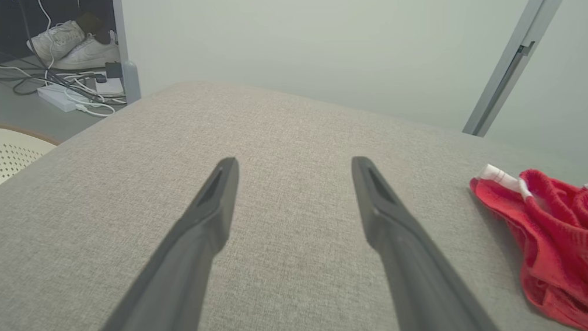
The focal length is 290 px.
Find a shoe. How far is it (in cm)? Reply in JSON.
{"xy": [56, 41], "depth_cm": 124.0}
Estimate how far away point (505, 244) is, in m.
0.25
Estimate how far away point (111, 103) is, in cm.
116.2
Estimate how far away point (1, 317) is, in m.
0.16
